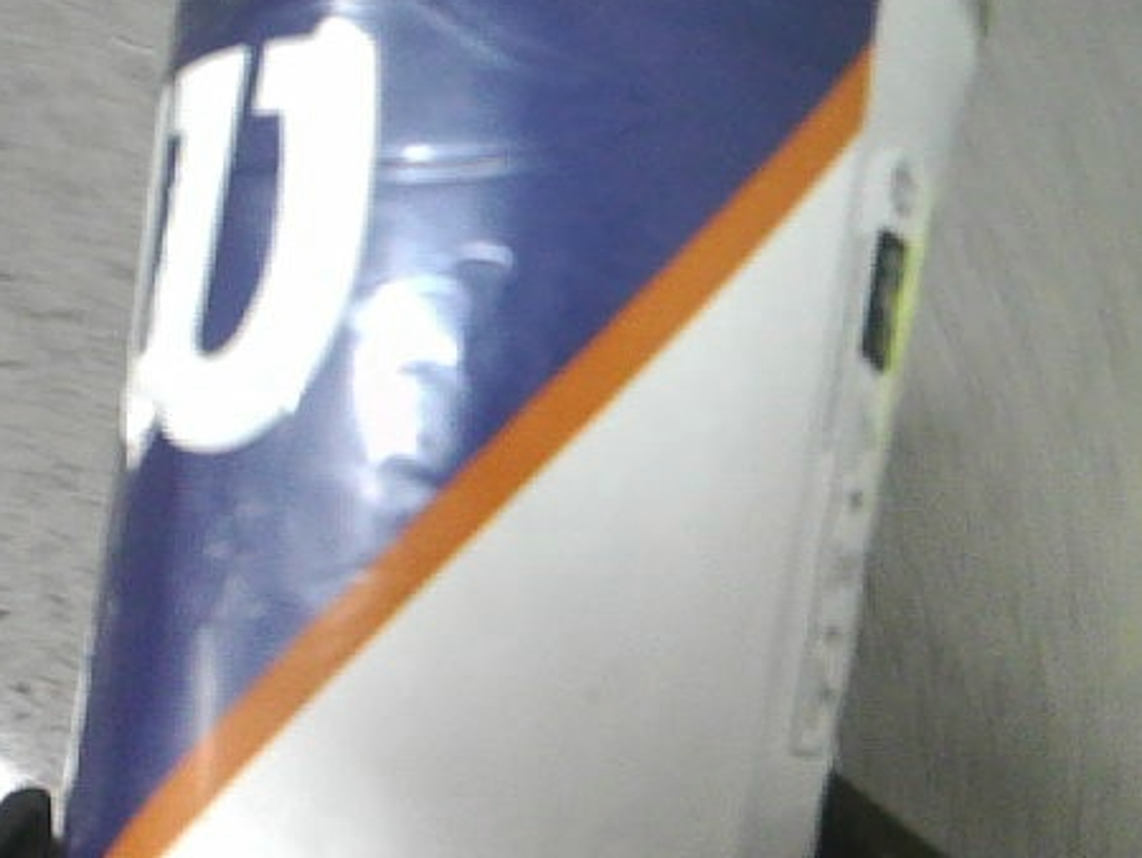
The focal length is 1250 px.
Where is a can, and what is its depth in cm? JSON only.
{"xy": [534, 247], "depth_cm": 8.4}
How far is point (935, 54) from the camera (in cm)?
9.4
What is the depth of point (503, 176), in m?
0.08
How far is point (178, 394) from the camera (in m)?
0.09
